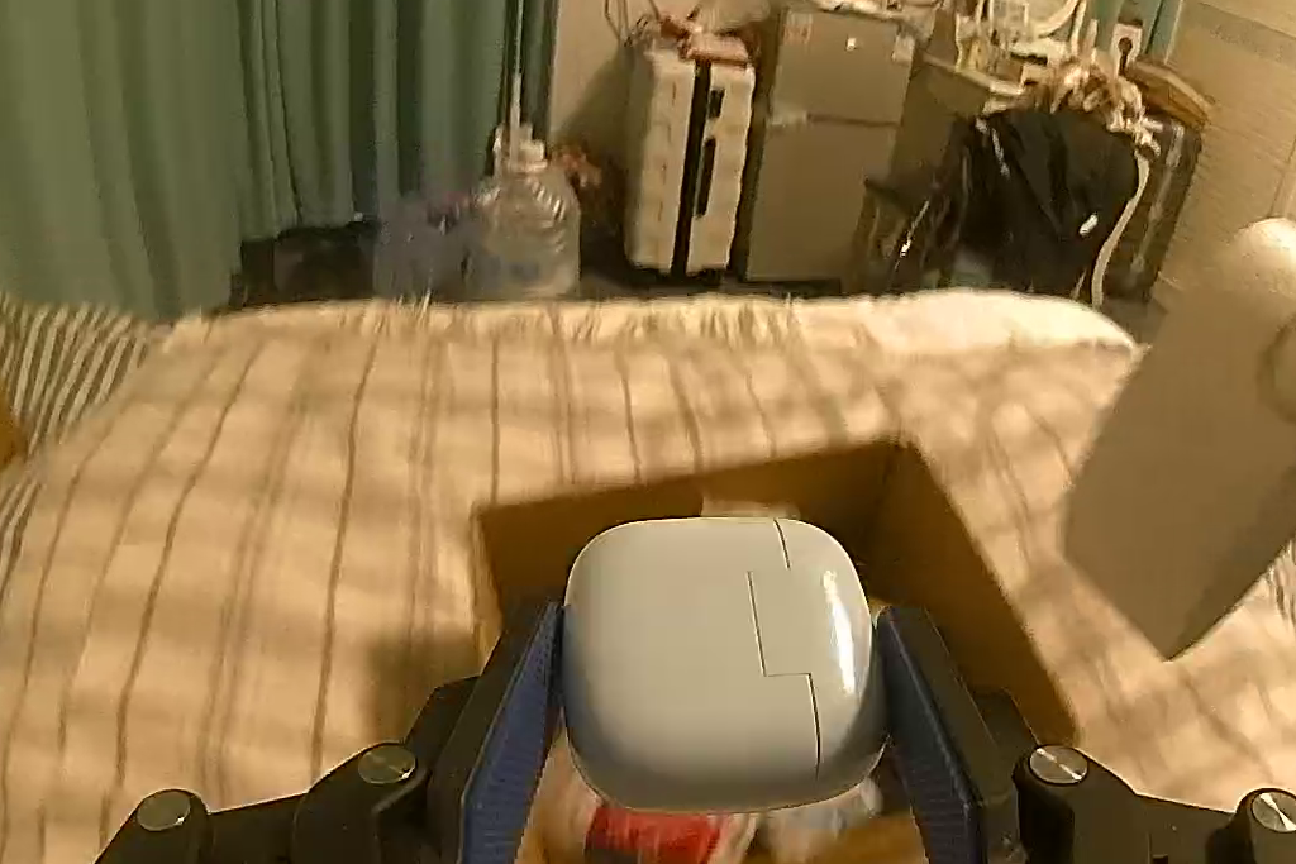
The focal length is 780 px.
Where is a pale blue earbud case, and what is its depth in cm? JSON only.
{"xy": [719, 667], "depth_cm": 10.3}
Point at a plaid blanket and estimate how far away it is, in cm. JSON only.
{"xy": [243, 566], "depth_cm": 33.1}
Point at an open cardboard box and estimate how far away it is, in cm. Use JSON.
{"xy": [952, 566], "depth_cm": 35.1}
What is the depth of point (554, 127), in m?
2.191
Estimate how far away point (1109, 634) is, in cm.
37.8
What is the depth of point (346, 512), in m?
0.399
